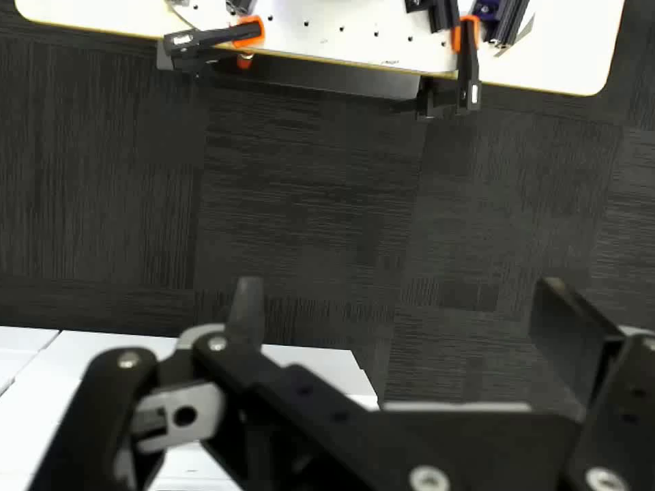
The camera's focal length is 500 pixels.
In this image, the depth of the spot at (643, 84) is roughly 1555 millimeters.
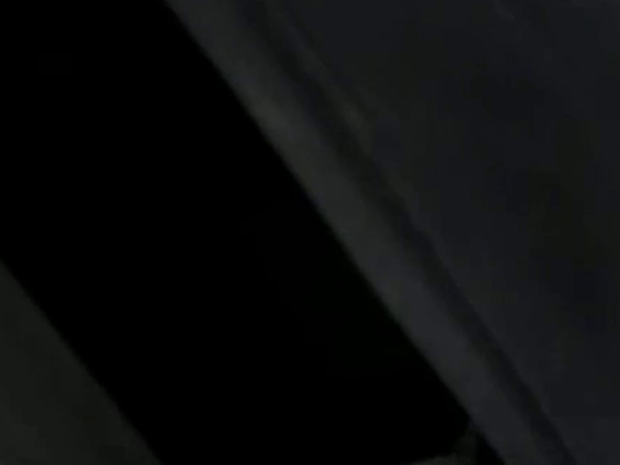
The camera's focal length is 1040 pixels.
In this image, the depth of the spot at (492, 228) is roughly 130 millimeters.
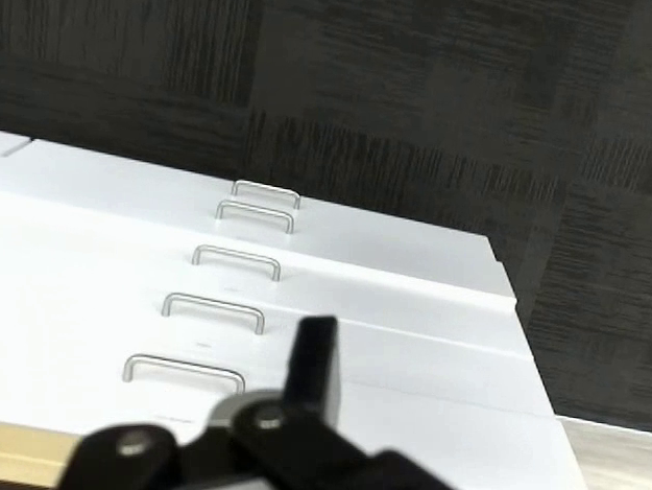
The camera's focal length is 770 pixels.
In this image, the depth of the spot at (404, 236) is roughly 1270 millimeters.
